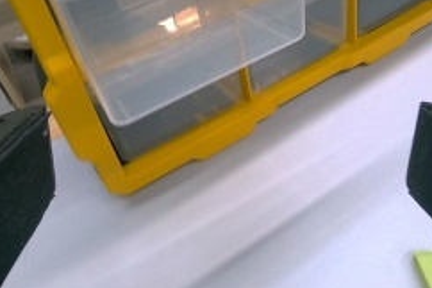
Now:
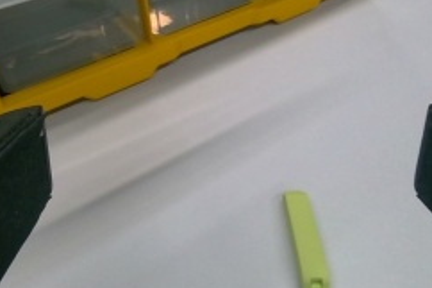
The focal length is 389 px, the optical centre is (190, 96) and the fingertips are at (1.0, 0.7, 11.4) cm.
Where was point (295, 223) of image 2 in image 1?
out of view
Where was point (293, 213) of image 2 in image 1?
[428, 275]
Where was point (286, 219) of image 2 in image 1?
[421, 280]
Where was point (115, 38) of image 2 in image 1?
[215, 99]
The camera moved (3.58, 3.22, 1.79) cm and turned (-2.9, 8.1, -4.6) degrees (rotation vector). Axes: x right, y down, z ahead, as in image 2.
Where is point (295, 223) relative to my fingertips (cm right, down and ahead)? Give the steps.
Match in image 1: out of view, so can't triangulate
Depth by eye ~ 21.0 cm
Right of the camera = (x - centre x) * depth / focal length = (295 - 190) * 21.0 / 389 = 5.7 cm
Down from the camera = (y - centre y) * depth / focal length = (223 - 96) * 21.0 / 389 = 6.9 cm
Offset = (right, down, depth) - fingertips = (5.7, 6.9, 21.0) - (1.0, 0.7, 11.4) = (4.7, 6.2, 9.6) cm
Is that point where the fingertips would close? no
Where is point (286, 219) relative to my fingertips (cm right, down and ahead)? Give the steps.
Match in image 1: (421, 280)
Lens distortion: small
Without the rotation = (421, 280) rotated by (2.9, -8.1, 4.6) degrees = (335, 260)
Shift in x = 335 - 286 = 49 px
Pixels from centre = 335 - 190 = 145 px
Depth = (focal length * move right - pixels from centre * move ahead) / shift = (389 * 3.58 - 145 * 1.79) / 49 = (1392.62 - 259.55) / 49 = 1133.07 / 49 = 23.1 cm
Right of the camera = (x - centre x) * depth / focal length = (286 - 190) * 23.1 / 389 = 5.7 cm
Down from the camera = (y - centre y) * depth / focal length = (219 - 96) * 23.1 / 389 = 7.3 cm
Offset = (right, down, depth) - fingertips = (5.7, 7.3, 23.1) - (1.0, 0.7, 11.4) = (4.7, 6.6, 11.7) cm
Is that point where the fingertips would close? no
